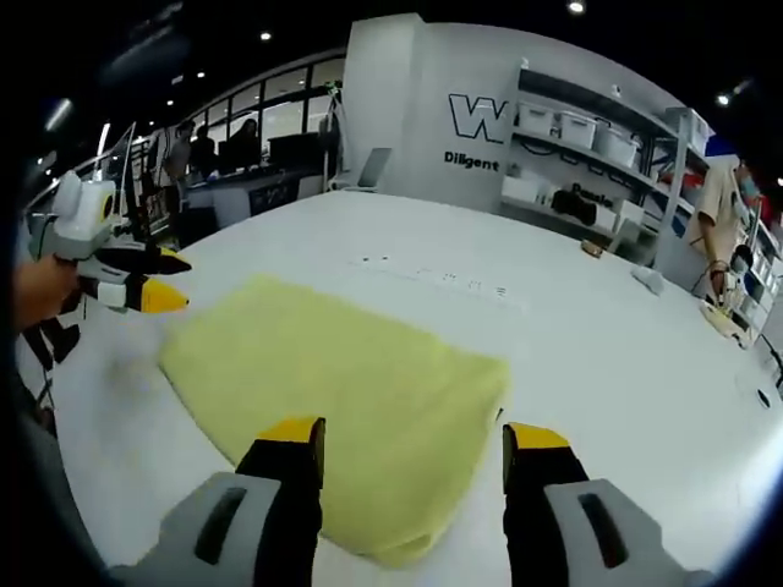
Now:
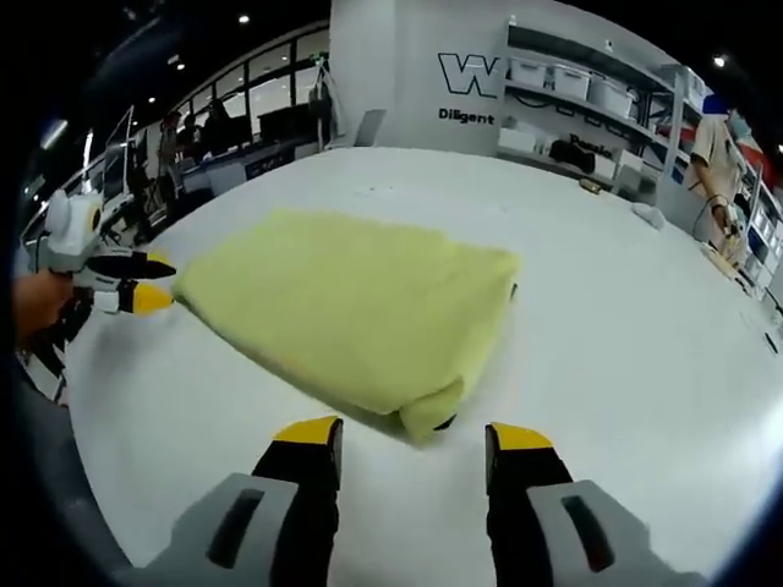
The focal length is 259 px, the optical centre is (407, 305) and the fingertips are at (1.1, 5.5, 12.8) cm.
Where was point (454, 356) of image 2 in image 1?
[428, 504]
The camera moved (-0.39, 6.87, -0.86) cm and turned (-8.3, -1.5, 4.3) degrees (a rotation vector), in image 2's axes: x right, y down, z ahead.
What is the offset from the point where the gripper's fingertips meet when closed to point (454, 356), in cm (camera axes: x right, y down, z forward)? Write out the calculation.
Same point in image 1: (428, 504)
Lens distortion: too large to triangulate
Estimated depth ≈ 13.6 cm
Right of the camera = (x - centre x) · depth / focal length = (454 - 407) · 13.6 / 259 = 2.5 cm
Down from the camera = (y - centre y) · depth / focal length = (356 - 305) · 13.6 / 259 = 2.7 cm
From the fingertips = (right, down, depth) - fingertips = (2.5, 2.7, 13.6) - (1.1, 5.5, 12.8) = (1.4, -2.8, 0.8) cm
Between the fingers? no
